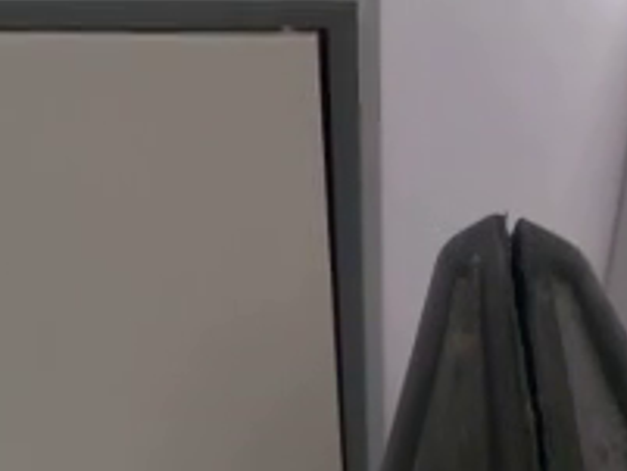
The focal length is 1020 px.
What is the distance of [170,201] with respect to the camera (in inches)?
16.40

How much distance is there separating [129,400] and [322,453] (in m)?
0.097

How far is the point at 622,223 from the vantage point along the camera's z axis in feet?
2.496

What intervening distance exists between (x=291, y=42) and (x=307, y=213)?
74mm

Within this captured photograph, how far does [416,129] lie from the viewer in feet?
2.492

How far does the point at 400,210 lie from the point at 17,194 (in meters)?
0.420

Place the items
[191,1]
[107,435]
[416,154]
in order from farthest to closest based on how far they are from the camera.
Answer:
[416,154] > [107,435] > [191,1]

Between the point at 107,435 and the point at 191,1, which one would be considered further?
the point at 107,435

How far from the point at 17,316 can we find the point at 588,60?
0.431 metres

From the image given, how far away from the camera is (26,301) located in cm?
45.9

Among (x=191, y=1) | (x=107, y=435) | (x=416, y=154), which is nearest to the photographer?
(x=191, y=1)

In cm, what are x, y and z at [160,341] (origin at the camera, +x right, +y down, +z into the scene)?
(-6.7, 4.8, 46.7)

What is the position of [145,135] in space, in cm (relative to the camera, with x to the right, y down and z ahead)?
(-6.2, -3.7, 39.9)

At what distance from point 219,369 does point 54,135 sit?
0.134 metres

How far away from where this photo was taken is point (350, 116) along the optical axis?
1.259 ft

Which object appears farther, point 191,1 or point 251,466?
point 251,466

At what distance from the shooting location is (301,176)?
1.320 ft

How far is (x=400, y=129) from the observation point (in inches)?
29.67

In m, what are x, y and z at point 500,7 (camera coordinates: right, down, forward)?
(0.125, -0.151, 0.691)

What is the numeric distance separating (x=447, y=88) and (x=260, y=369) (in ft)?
1.088

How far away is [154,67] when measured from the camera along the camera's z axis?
0.380 m

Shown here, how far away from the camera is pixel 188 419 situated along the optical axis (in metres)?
0.499
